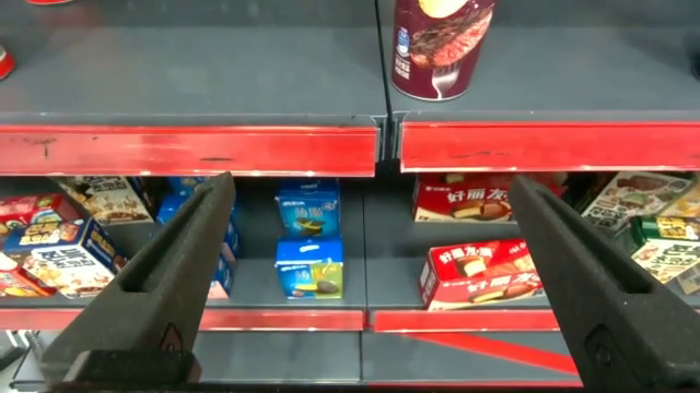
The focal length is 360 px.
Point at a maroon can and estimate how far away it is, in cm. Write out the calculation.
Position in the image: (442, 44)
Opposite edges: (393, 47), (477, 51)
Apparent size = √((477 − 393)² + (51 − 47)²) = 84 px
True size ≈ 6.2 cm
Distance from the camera = focal length × true size / apparent size = 360 × 6.2 / 84 = 26.6 cm
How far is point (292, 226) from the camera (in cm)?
60.4
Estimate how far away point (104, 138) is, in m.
0.276
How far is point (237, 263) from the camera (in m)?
0.627
